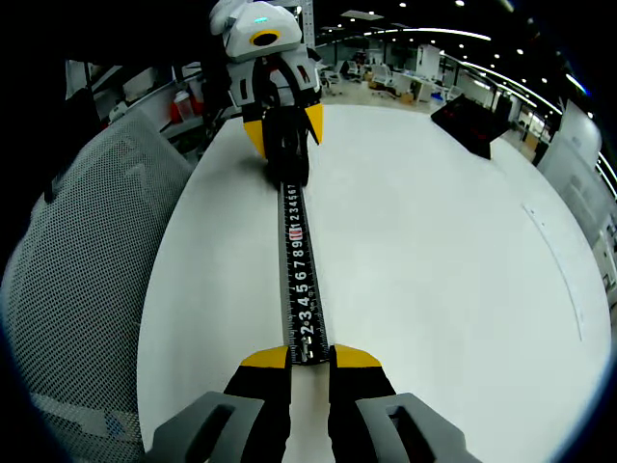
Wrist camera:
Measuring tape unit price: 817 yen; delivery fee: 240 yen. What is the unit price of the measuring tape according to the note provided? 817 yen
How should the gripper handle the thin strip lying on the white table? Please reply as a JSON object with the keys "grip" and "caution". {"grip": "Hold the strip lightly by its end between the two fingertips", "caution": "Keep it level and avoid bending or twisting it"}
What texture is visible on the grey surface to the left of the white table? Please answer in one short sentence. The grey surface has a fine mesh texture.
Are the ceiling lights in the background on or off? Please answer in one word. On
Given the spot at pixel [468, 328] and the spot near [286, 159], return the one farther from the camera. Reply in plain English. The farther one is the spot near [286, 159].
